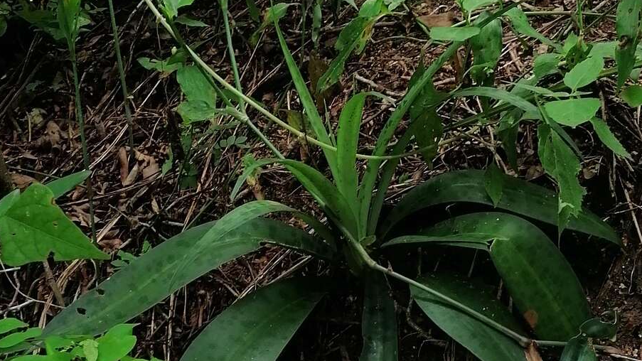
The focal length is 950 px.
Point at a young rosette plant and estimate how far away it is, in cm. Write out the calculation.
Location: (364, 266)
Edges: (50, 336), (608, 227)
Span in the image = √((608 - 50)² + (336 - 227)²) = 569 px
Real span ≈ 48.3 cm
Distance = focal length × real span / span in the image = 950 × 48.3 / 569 = 80.6 cm
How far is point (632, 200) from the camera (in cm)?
85.8
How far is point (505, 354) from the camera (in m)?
0.77
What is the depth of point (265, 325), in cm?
81.4
